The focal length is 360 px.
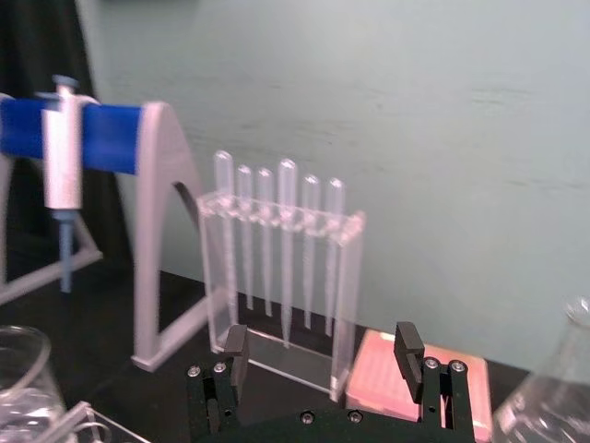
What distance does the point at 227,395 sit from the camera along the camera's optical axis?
129 millimetres

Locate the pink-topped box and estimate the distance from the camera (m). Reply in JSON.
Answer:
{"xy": [383, 374], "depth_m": 0.329}

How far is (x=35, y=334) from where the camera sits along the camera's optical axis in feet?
0.893

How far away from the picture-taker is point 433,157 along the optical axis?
63.3 cm

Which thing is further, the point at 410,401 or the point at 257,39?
the point at 257,39

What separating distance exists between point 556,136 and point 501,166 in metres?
0.084

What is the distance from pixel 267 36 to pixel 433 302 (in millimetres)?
616

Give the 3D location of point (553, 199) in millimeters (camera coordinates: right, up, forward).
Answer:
(422, 37, 586)

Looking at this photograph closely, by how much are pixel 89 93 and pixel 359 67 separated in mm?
641

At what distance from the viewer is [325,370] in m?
0.395

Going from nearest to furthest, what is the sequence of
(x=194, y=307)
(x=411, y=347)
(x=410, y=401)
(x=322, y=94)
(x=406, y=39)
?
1. (x=411, y=347)
2. (x=410, y=401)
3. (x=194, y=307)
4. (x=406, y=39)
5. (x=322, y=94)

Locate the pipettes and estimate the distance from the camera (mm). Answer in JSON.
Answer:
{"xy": [287, 251], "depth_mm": 350}

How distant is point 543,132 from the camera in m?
0.556

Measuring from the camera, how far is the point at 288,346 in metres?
0.422

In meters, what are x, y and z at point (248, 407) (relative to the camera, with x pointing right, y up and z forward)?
(-0.045, -0.183, 0.357)

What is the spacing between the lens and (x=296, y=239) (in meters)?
0.821

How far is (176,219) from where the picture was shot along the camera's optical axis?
95.1 cm

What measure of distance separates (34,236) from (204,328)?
1.504 ft

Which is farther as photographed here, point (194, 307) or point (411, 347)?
point (194, 307)

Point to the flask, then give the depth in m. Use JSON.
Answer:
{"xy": [553, 398], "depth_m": 0.268}
